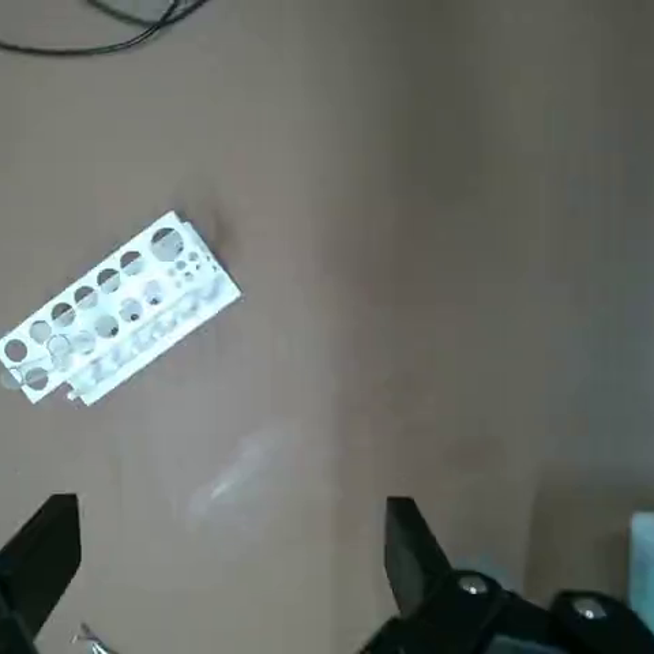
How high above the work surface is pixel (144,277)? It's 9.4 centimeters up.
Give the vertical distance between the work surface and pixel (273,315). It's 0.0 centimeters up.
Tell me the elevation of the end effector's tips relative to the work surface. The drop is 43.7 centimeters.
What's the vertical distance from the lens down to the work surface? It's 58.5 centimeters up.
